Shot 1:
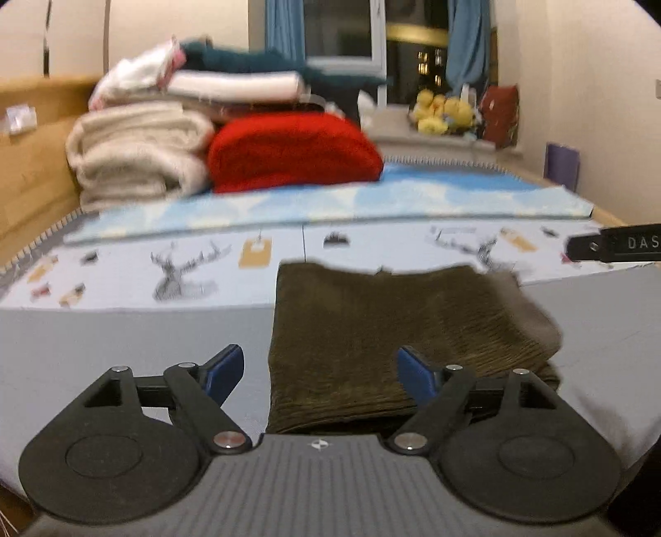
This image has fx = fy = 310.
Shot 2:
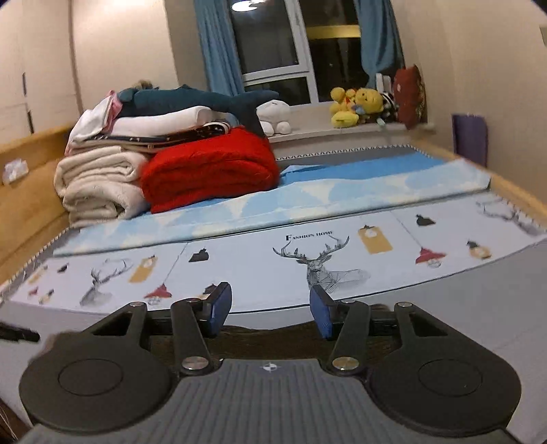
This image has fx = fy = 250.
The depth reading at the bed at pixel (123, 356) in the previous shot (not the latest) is 36.6 cm.
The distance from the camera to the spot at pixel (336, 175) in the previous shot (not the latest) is 99.5 cm.
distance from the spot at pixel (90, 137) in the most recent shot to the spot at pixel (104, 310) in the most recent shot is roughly 92.5 cm
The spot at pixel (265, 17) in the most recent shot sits 172.2 cm from the camera.
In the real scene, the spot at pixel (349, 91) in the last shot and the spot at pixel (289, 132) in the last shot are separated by 49.5 cm, point to point.
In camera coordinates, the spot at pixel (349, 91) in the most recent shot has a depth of 140.9 cm.
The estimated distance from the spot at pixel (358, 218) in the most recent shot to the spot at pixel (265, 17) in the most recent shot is 215.2 cm.
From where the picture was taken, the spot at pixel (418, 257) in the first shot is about 60.1 cm away.
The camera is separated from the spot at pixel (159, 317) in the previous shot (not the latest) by 44.7 cm.
